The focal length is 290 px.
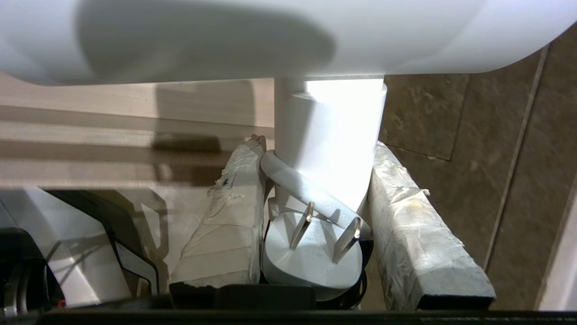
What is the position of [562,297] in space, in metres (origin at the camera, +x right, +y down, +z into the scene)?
(0.287, 0.139, 0.307)

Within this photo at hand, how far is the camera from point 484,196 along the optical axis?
0.369m

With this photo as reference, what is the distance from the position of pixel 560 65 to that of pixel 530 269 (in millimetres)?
219

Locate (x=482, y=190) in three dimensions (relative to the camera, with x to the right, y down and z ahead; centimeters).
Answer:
(24.6, 3.2, 37.2)

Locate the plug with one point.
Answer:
(311, 253)

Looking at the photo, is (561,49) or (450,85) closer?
(561,49)

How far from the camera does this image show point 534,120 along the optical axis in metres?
0.315

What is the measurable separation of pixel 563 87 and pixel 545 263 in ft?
0.605

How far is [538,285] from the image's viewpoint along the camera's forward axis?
0.314 m

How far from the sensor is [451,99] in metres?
0.415

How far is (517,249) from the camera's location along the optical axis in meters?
0.333

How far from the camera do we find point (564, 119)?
29.1 cm

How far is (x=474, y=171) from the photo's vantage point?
1.255 ft

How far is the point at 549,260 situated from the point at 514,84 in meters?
0.196

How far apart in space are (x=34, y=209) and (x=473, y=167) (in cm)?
73.2

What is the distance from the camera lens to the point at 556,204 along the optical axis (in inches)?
11.68
